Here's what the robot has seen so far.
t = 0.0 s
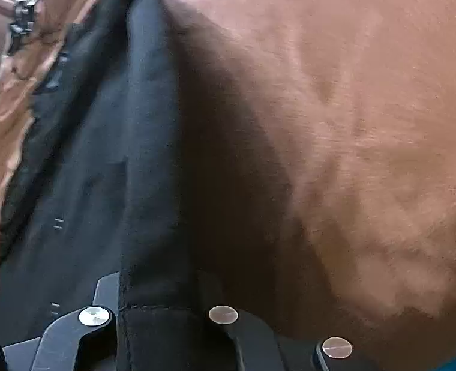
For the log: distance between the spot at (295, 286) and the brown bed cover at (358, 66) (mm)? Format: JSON {"answer_mm": 94}
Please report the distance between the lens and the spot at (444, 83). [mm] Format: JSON {"answer_mm": 116}
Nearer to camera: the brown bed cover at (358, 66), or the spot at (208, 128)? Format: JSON {"answer": "brown bed cover at (358, 66)"}
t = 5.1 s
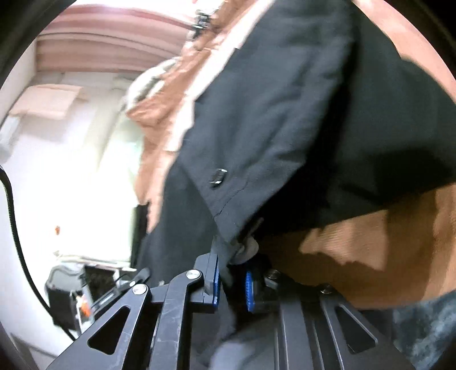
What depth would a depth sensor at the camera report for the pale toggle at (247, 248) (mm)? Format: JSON {"answer_mm": 93}
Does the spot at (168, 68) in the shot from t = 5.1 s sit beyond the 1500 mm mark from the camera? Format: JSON {"answer": false}
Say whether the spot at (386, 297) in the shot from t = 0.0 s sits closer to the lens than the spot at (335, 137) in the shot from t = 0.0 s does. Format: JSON {"answer": true}
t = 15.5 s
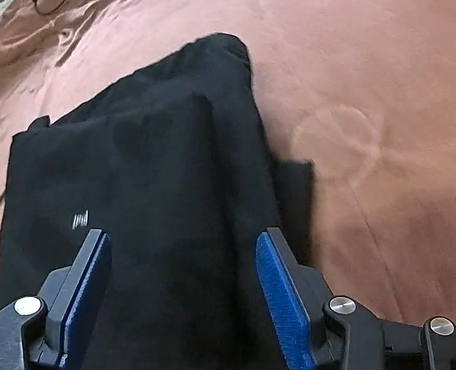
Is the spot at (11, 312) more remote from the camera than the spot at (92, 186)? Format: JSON {"answer": false}
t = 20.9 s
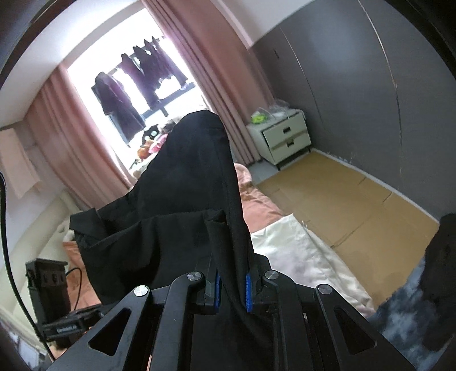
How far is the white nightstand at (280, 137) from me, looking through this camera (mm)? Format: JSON {"answer_mm": 1345}
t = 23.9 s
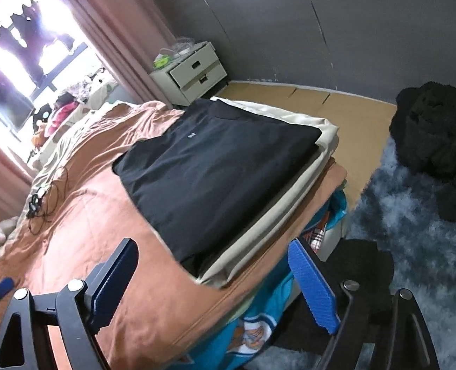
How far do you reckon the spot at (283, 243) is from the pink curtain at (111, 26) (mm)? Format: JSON {"answer_mm": 1851}
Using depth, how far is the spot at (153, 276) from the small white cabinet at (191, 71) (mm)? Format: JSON {"answer_mm": 1439}
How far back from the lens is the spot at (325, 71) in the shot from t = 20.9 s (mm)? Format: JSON {"answer_mm": 777}
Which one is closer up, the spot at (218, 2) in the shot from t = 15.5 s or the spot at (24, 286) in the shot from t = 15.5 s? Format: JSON {"answer": "spot at (24, 286) in the shot from t = 15.5 s"}
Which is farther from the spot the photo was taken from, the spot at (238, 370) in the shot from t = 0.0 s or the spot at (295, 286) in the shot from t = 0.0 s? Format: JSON {"answer": "spot at (295, 286) in the shot from t = 0.0 s"}
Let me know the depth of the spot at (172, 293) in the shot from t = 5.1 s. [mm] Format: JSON {"answer_mm": 68}
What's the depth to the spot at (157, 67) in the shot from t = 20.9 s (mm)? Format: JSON {"answer_mm": 1458}
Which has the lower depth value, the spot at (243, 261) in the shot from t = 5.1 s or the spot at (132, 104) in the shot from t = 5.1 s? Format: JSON {"answer": "spot at (243, 261) in the shot from t = 5.1 s"}
